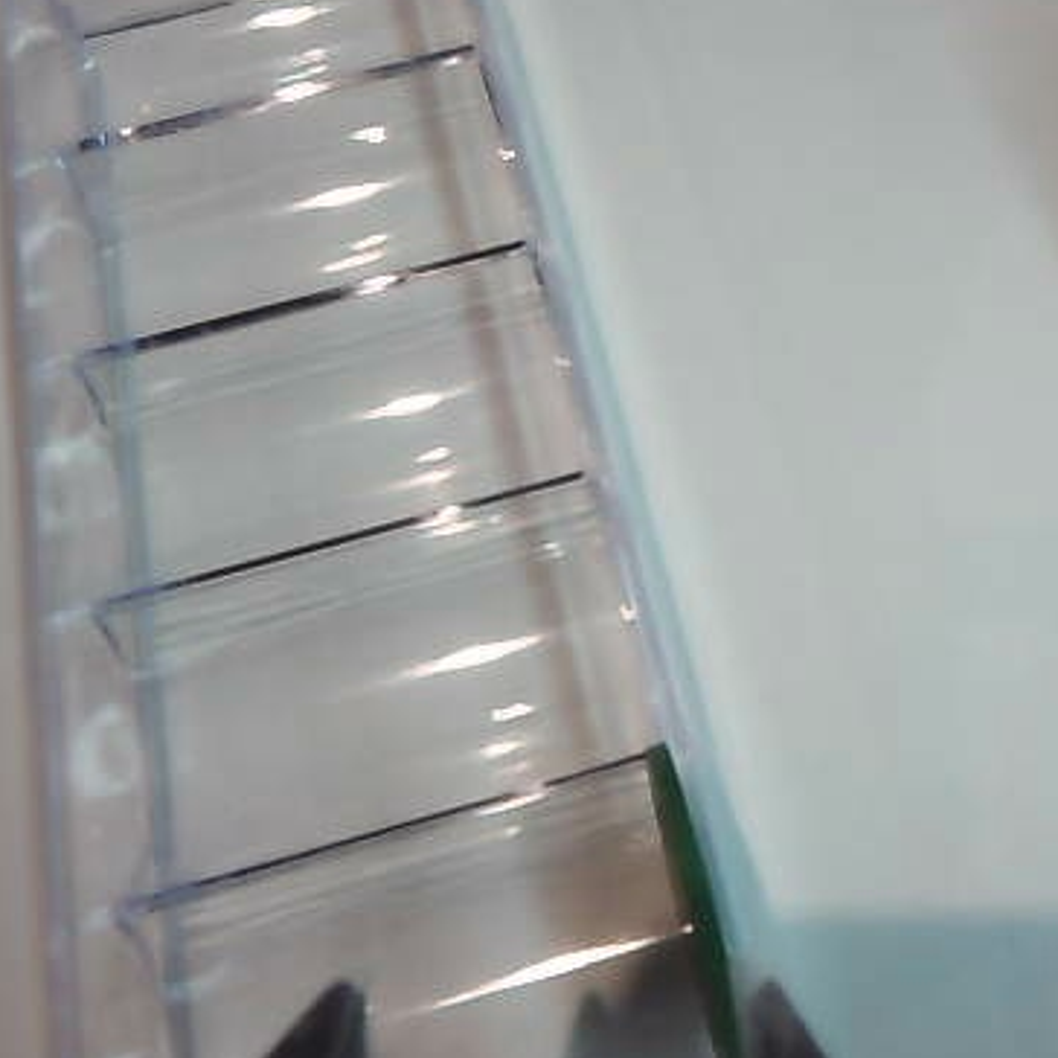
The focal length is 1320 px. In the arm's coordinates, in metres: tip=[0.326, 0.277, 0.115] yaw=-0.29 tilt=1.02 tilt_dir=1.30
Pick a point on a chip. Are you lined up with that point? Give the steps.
Chip: pixel (696, 917)
Spot straight below the gripper: (625, 1047)
Gap right in the image ≈ 0.009 m
Gap up in the image ≈ 0.013 m
Image right, in the arm's axes = (cos(yaw), sin(yaw)) = (cos(-0.29), sin(-0.29)) = (0.958, -0.286)
Image up, in the arm's axes = (-sin(yaw), cos(yaw)) = (0.286, 0.958)
Move = gap right × image right + gap up × image up = 0.009 × (0.958, -0.286) + 0.013 × (0.286, 0.958) = (0.012, 0.010) m
New position = tip + move = (0.326, 0.277) + (0.012, 0.010) = (0.338, 0.287) m
Distance to move = √(0.012² + 0.010²) = 0.016 m
Lined up (within 0.02 m)? 0.016 < 0.02, so yes
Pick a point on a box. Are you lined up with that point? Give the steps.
Box: pixel (292, 373)
Spot straight below the gripper: (625, 1047)
Gap right in the image ≈ -0.057 m
Gap up in the image ≈ 0.097 m
Image right, in the arm's axes = (cos(yaw), sin(yaw)) = (cos(-0.29), sin(-0.29)) = (0.958, -0.286)
Image up, in the arm's axes = (-sin(yaw), cos(yaw)) = (0.286, 0.958)
Move = gap right × image right + gap up × image up = -0.057 × (0.958, -0.286) + 0.097 × (0.286, 0.958) = (-0.027, 0.109) m
New position = tip + move = (0.326, 0.277) + (-0.027, 0.109) = (0.299, 0.386) m
Distance to move = √((-0.027)² + 0.109²) = 0.112 m
Lined up (within 0.02 m)? 0.112 ≥ 0.02, so no
